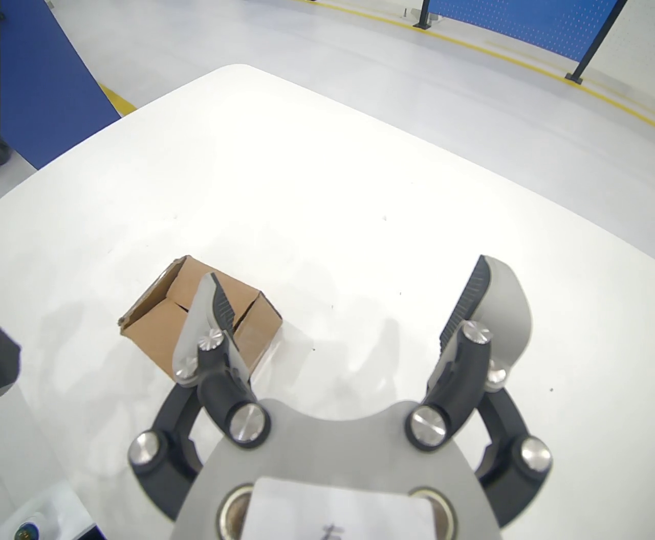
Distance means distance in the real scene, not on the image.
### Compute the norm of the vector from the spot at (214, 212) to the spot at (538, 134).
Around 198.2 centimetres.

### Of the two, the spot at (538, 134) and the spot at (492, 361), which is closest to the camera?
The spot at (492, 361).

### Checking: how far is the spot at (310, 282) from the spot at (78, 98)?
Around 127.5 centimetres.

### From the camera's point of view, is the spot at (590, 162) or the spot at (310, 282) farther away?
The spot at (590, 162).

### What's the camera's distance to the spot at (214, 212)?
Around 32.7 centimetres.

### For this image, determine the depth of the spot at (78, 98).
Around 84.4 centimetres.

### From where this photo was taken, how far away is the spot at (579, 115)?
Around 164.0 centimetres.

